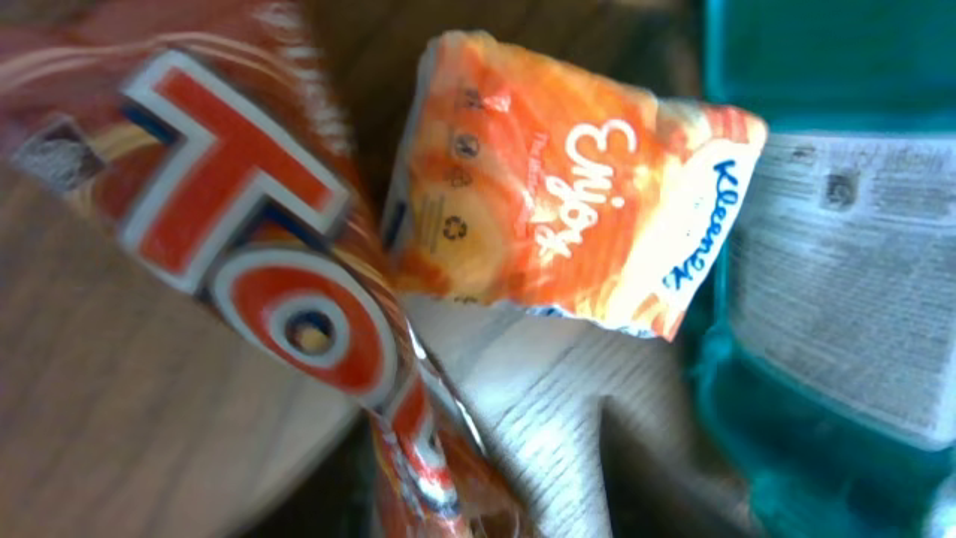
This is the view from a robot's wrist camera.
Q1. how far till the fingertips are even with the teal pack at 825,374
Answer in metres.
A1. 0.014 m

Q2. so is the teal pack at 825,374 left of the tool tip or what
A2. no

